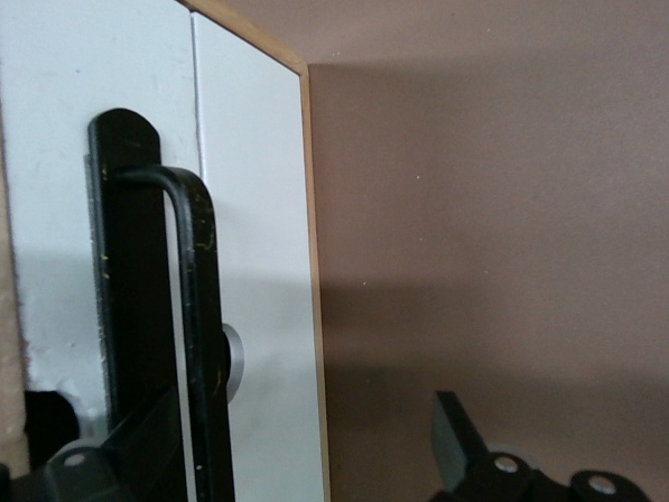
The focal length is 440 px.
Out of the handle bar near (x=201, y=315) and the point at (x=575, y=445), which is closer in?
The handle bar near (x=201, y=315)
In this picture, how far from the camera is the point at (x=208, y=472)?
138mm
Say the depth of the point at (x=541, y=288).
246mm
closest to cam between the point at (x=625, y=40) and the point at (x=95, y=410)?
The point at (x=95, y=410)
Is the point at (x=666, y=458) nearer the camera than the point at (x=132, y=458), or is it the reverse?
The point at (x=132, y=458)
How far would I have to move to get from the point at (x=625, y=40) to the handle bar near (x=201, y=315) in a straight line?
246mm
